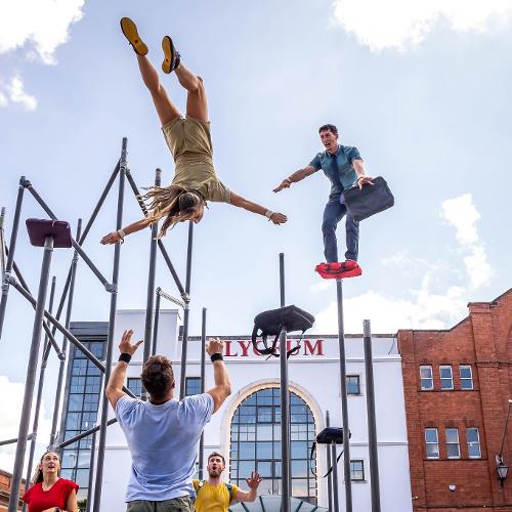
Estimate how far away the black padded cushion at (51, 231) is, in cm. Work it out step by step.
Edge pixels: (27, 231), (71, 234)
Real size ≈ 31.5 cm
Apparent size = √((71 - 27)² + (234 - 231)²) = 44 px
Focal length ≈ 660 px
Depth = focal length · real size / apparent size = 660 · 31.5 / 44 = 472.5 cm
